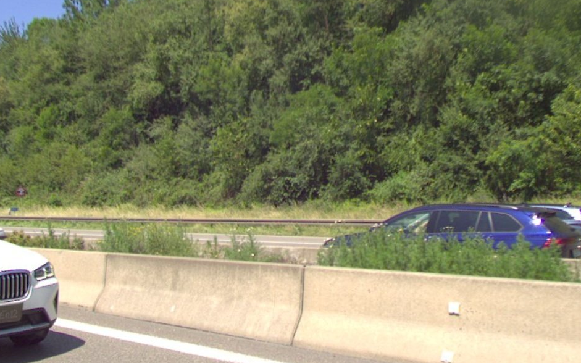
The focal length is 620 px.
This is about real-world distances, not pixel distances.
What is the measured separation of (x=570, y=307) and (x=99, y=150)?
55.6 m

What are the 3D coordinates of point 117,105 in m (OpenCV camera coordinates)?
(-19.50, -8.34, 68.13)

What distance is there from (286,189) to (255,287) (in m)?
32.6

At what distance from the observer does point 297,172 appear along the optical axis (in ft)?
129

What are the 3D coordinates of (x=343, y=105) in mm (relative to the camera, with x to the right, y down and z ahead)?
(3411, -4828, 40957)

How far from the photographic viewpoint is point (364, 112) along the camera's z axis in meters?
37.5

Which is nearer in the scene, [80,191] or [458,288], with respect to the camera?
[458,288]

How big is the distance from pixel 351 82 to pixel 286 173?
284 inches

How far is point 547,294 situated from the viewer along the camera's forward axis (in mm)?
5169

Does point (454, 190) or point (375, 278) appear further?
point (454, 190)

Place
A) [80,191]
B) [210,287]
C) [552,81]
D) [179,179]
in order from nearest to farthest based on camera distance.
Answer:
[210,287] → [552,81] → [179,179] → [80,191]

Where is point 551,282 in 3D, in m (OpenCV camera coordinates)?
(2.12, 0.81, 5.22)

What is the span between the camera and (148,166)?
178 feet

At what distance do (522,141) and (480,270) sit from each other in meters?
26.0

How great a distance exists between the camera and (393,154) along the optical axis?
3971 cm

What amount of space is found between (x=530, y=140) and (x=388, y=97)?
11.1 metres

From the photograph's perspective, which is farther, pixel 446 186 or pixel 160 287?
pixel 446 186

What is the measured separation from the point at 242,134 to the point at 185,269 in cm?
4031

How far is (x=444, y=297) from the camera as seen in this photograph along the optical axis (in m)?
5.65

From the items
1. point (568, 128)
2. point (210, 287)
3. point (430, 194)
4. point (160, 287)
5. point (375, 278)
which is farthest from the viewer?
point (430, 194)

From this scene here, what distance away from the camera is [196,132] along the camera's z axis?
55.5 m

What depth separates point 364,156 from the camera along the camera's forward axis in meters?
37.3

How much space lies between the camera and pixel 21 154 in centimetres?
6916
